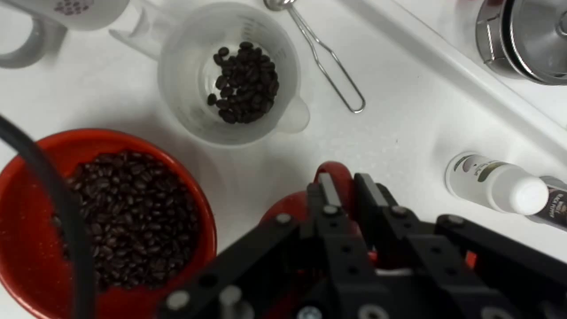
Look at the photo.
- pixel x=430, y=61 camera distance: 268 mm
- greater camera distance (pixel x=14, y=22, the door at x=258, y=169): not in frame
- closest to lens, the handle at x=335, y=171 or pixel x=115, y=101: the handle at x=335, y=171
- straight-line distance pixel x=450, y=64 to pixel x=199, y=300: 256 mm
